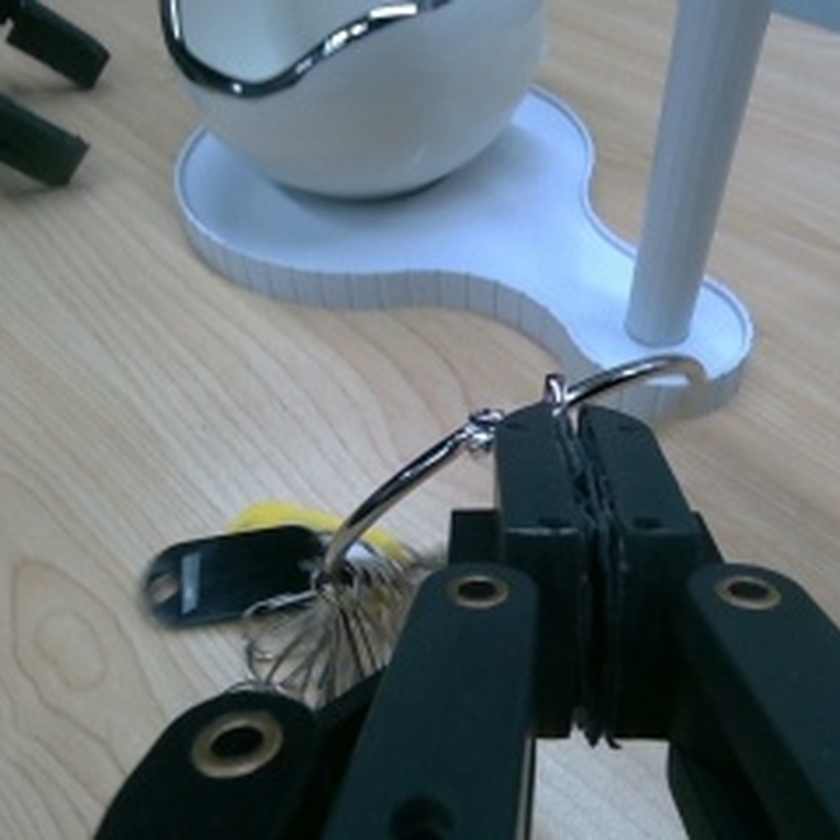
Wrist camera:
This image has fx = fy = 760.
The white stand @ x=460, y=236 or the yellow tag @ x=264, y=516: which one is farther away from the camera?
the white stand
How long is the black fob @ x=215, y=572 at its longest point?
roughly 43 millimeters
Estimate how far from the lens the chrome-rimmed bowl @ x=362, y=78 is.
roughly 224 millimeters
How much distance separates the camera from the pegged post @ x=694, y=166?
roughly 190 millimeters
